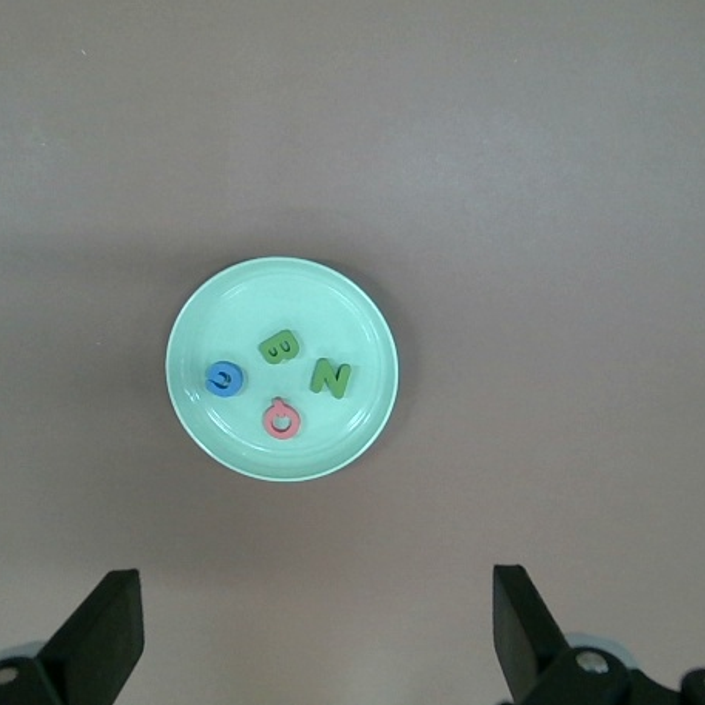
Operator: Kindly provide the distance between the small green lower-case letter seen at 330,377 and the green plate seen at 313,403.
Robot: Straight line: 1.2 inches.
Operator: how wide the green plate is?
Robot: Close to 7.7 inches.
